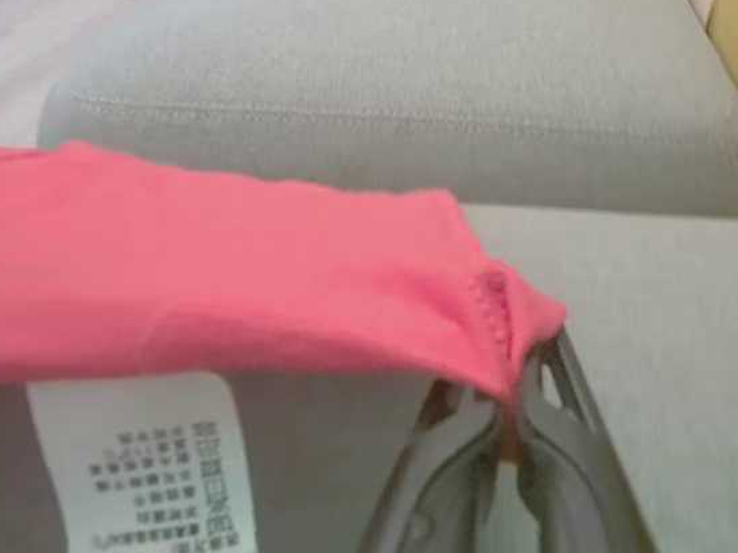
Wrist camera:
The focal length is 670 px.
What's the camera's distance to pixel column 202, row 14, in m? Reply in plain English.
From where the picture was taken, pixel column 202, row 14 is about 0.572 m away.
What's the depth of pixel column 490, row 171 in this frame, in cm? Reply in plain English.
The z-distance from the camera to pixel column 490, row 171 is 46.1 cm.
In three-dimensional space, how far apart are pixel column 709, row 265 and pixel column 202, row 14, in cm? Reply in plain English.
From pixel column 709, row 265 to pixel column 202, row 14 it is 46.4 cm.
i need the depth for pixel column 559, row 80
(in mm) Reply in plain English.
From the viewpoint of this photo, pixel column 559, row 80 is 470 mm away.
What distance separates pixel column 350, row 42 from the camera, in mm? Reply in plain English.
The estimated depth of pixel column 350, row 42 from the camera is 516 mm.
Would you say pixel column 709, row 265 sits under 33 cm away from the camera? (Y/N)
Y
